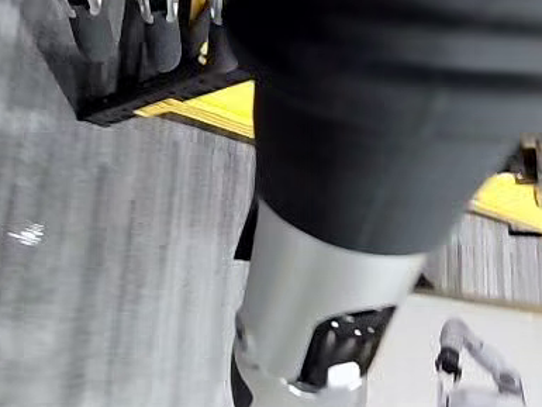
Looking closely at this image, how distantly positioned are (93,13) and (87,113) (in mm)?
509

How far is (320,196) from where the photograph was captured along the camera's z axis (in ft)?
0.23

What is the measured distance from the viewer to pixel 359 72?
0.168ft

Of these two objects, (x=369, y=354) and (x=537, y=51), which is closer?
(x=537, y=51)

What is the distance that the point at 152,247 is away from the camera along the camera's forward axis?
2.288 feet

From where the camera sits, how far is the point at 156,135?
0.70 metres

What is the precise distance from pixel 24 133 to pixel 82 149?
0.09 m

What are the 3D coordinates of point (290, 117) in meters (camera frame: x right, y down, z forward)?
(0.003, -0.012, 0.061)

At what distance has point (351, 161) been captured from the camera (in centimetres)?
6.2

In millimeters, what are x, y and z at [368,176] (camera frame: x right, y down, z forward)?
(14, -4, 63)

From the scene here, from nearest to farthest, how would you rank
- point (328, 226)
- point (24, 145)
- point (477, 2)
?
point (477, 2), point (328, 226), point (24, 145)

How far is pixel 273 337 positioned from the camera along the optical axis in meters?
0.09

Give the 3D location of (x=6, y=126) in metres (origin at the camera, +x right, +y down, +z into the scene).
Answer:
(-0.348, -0.102, 0.518)

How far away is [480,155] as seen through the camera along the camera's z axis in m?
0.06

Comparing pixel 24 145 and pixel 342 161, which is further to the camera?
pixel 24 145

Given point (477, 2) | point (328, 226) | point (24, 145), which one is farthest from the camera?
point (24, 145)

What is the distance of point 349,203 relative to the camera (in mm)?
68

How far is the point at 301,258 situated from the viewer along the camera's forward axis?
0.08 m

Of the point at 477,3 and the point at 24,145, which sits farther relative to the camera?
the point at 24,145

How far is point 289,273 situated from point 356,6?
0.155 ft
